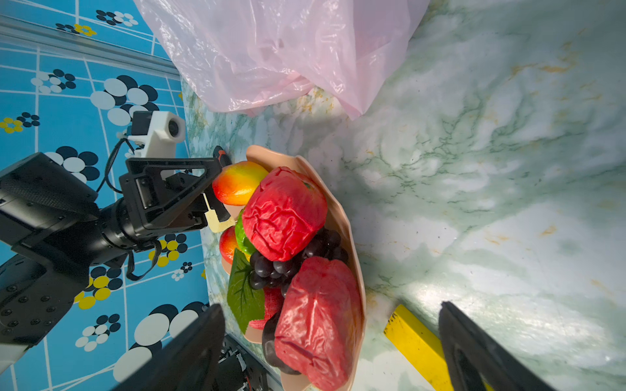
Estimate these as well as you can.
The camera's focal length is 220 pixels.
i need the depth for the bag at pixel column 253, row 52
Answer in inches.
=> Estimated at 7.2 inches.
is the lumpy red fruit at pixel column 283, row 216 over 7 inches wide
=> no
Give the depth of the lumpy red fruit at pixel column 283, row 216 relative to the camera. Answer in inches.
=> About 6.6 inches.
